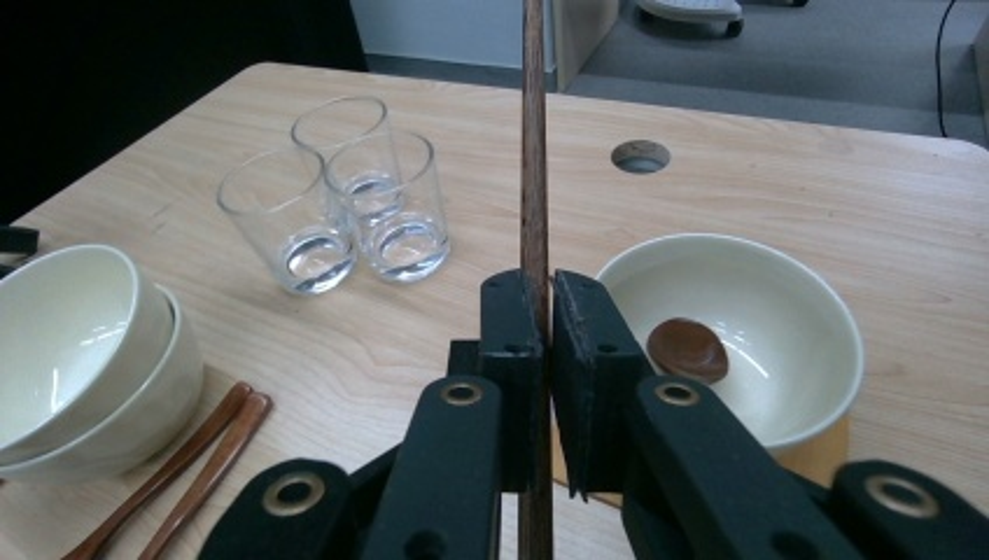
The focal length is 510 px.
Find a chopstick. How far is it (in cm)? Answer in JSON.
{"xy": [255, 409], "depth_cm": 30.8}
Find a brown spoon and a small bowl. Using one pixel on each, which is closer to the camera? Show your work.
Brown spoon: at (215, 425), depth ~ 30.6 cm
Small bowl: at (719, 281), depth ~ 27.6 cm
Comparison: 27.6 < 30.6
Answer: small bowl
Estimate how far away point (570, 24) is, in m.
1.58
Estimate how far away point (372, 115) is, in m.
0.39
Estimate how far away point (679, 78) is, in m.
1.62
